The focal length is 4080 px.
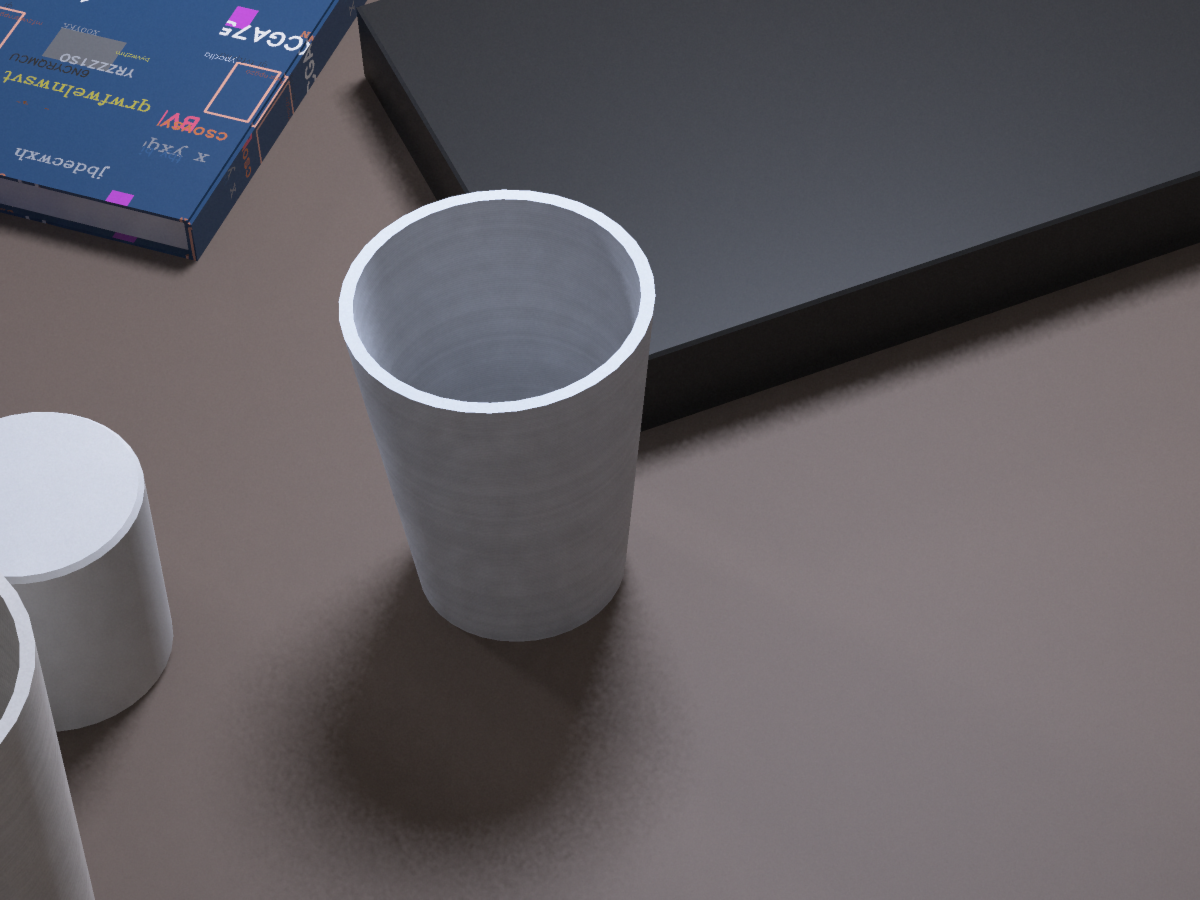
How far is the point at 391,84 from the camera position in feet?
3.304

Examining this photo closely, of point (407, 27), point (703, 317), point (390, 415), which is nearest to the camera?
point (390, 415)

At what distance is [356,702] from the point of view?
0.893 m

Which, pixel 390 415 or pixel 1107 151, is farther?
pixel 1107 151

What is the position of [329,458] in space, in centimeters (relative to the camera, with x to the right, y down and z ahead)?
(-6.3, 0.2, 94.4)

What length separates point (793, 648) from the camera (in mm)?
897

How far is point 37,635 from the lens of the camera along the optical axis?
2.843ft

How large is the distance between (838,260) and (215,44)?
0.181 metres

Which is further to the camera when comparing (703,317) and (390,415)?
(703,317)

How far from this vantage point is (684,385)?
93.8 centimetres

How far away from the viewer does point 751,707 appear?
886 millimetres

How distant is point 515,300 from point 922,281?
0.107 meters

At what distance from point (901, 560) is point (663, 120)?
0.443 ft

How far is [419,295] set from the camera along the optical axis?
34.90 inches

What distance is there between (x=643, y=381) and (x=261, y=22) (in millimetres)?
213

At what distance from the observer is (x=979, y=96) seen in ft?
3.221

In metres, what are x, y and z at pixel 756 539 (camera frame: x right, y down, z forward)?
(0.035, 0.020, 0.920)

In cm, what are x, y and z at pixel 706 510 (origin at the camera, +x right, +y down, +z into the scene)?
(2.4, 1.4, 92.7)

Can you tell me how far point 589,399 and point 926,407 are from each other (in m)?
0.130

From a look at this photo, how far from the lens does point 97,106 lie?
39.83 inches

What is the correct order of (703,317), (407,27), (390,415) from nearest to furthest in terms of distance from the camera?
(390,415) < (703,317) < (407,27)

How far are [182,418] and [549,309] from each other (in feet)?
0.354

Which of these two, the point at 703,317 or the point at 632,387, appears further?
the point at 703,317
